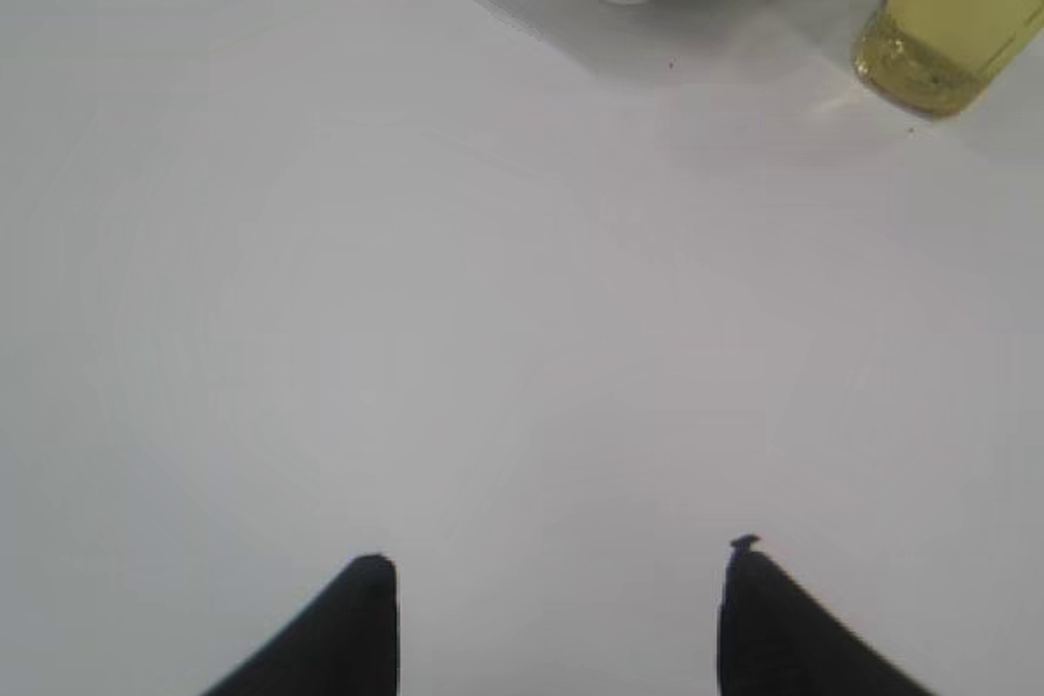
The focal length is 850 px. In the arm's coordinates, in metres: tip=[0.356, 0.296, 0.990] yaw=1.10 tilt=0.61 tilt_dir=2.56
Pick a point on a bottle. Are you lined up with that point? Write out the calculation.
Bottle: pixel (931, 53)
Going straight down, the gripper lands at: (508, 602)
Gap right in the picture ≈ 0.180 m
Gap up in the picture ≈ 0.237 m
Picture right, in the arm's axes = (cos(yaw), sin(yaw)) = (cos(1.10), sin(1.10)) = (0.454, 0.891)
Picture up, in the arm's axes = (-sin(yaw), cos(yaw)) = (-0.891, 0.454)
Move = gap right × picture right + gap up × picture up = 0.180 × (0.454, 0.891) + 0.237 × (-0.891, 0.454) = (-0.129, 0.268) m
New position = tip + move = (0.356, 0.296) + (-0.129, 0.268) = (0.227, 0.564) m
Length of the move = √((-0.129)² + 0.268²) = 0.297 m
Lined up (within 0.02 m)? 0.297 ≥ 0.02, so no
